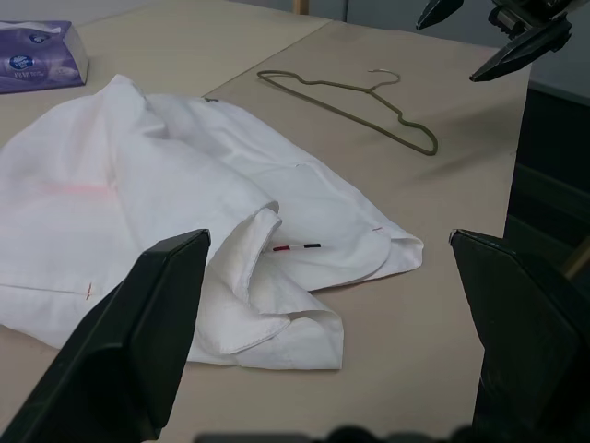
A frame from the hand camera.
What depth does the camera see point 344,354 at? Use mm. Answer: From the lens, point 344,354 is about 213 mm away.
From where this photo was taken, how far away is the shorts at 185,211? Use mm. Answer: Seen from the camera, the shorts at 185,211 lies at a depth of 221 mm.
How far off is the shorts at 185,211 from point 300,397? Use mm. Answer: The distance of point 300,397 from the shorts at 185,211 is about 125 mm.
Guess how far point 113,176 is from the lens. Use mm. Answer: The z-distance from the camera to point 113,176 is 260 mm.
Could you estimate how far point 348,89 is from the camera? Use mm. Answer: Looking through the camera, point 348,89 is about 498 mm away.
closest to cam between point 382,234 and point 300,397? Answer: Comparing how far point 382,234 and point 300,397 are from the camera, the nearer is point 300,397.
